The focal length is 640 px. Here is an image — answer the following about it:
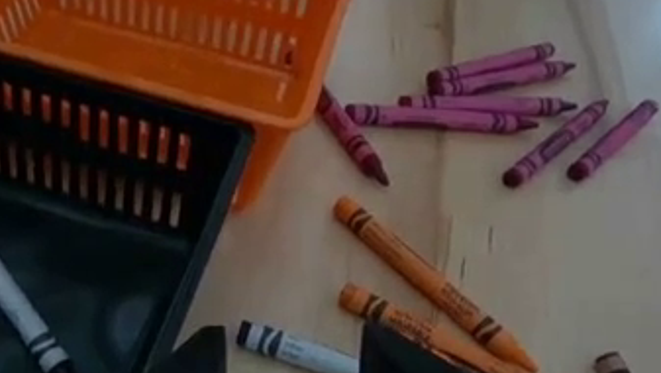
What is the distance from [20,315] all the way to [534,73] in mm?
272

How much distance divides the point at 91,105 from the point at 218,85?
0.10 meters

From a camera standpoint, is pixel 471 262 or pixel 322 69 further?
pixel 471 262

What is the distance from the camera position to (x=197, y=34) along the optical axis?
0.986 ft

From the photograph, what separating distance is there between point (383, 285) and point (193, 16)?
0.504 feet

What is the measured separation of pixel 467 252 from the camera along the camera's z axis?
0.847 feet

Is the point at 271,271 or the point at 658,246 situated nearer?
the point at 271,271

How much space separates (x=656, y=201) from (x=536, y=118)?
6.4cm

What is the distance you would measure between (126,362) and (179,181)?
6.2cm

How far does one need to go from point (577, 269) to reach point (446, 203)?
0.06m

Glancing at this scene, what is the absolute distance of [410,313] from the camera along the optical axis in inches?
9.10

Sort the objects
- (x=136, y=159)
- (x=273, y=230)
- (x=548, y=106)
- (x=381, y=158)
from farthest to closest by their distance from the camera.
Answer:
(x=548, y=106) > (x=381, y=158) > (x=273, y=230) > (x=136, y=159)

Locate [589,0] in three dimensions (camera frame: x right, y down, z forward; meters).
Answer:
(0.155, -0.111, 0.425)

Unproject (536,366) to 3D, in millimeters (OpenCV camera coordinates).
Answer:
(68, 61, 222)

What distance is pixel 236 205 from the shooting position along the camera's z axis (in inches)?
9.46

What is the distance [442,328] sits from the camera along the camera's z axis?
0.752ft

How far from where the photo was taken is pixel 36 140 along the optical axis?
0.21m

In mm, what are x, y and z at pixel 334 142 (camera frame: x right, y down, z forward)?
(1, -19, 285)

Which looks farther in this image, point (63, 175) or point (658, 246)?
point (658, 246)

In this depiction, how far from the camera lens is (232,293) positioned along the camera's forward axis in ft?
0.72

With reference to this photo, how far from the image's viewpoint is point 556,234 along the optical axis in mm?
276

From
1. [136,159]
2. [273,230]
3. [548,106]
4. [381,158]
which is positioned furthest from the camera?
[548,106]

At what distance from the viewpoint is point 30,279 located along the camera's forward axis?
20.0 cm
